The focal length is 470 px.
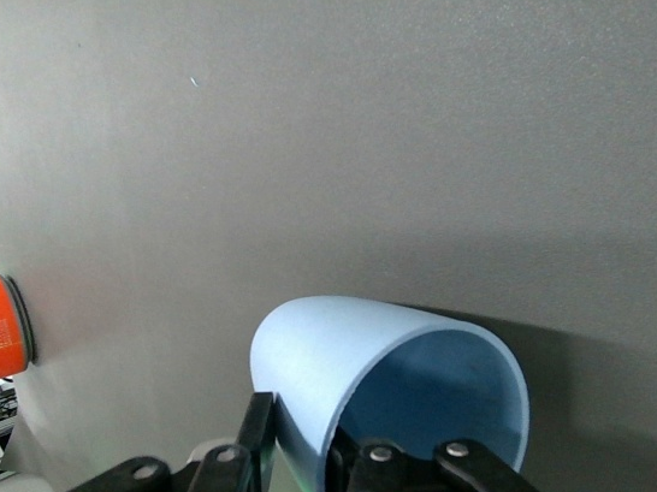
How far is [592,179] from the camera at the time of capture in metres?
0.149

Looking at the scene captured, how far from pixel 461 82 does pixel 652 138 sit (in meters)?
0.065

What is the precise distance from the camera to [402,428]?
0.622ft

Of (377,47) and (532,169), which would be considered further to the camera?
(377,47)

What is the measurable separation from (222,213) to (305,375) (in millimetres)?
179

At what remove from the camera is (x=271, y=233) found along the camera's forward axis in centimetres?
26.7

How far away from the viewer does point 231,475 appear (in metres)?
0.107

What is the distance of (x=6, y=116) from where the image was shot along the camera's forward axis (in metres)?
0.622

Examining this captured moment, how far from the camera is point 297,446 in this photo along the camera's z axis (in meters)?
0.132

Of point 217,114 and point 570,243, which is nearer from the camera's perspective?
point 570,243

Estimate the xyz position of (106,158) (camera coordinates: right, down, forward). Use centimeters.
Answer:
(-19.7, -7.8, 41.1)

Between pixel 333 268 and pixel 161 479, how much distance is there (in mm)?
144

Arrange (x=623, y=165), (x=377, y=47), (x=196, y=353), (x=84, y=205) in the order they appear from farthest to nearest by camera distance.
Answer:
(x=84, y=205), (x=196, y=353), (x=377, y=47), (x=623, y=165)

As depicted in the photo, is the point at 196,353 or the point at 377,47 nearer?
the point at 377,47

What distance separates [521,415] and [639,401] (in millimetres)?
37

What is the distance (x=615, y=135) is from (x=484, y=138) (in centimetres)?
4.2

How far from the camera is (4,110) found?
625mm

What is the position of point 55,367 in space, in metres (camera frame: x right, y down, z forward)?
(-0.424, 0.189, 0.705)

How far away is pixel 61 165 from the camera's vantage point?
49.7 cm

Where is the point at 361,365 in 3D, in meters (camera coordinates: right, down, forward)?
(0.009, 0.033, 0.129)

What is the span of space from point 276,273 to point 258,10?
0.140m

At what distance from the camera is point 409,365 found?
19.4 centimetres

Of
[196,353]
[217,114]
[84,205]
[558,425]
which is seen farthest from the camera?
[84,205]
